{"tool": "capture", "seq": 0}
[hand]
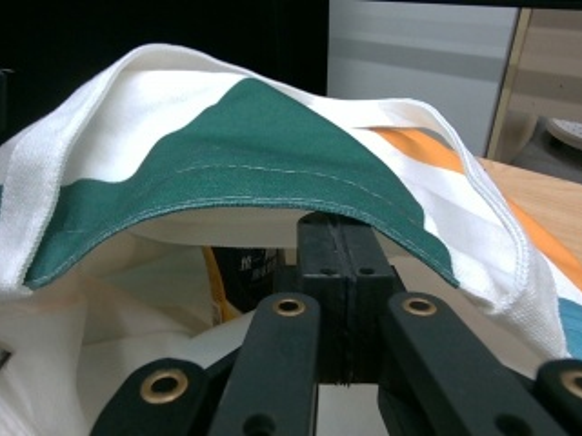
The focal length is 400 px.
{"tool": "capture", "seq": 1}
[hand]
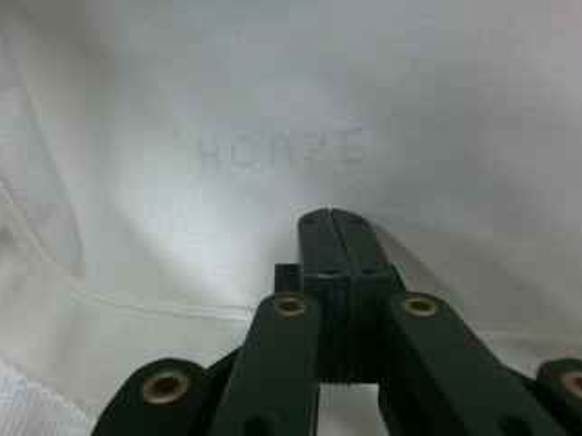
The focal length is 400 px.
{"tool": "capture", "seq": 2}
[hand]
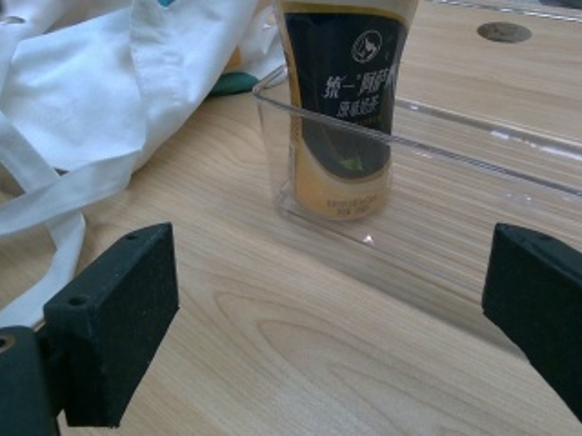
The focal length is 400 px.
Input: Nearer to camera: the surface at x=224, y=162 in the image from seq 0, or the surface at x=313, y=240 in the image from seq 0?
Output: surface at x=313, y=240 in the image from seq 0
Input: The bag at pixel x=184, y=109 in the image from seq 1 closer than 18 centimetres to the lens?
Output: yes
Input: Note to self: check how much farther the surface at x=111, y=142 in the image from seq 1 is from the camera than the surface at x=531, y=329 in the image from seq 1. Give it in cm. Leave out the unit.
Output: 2.0
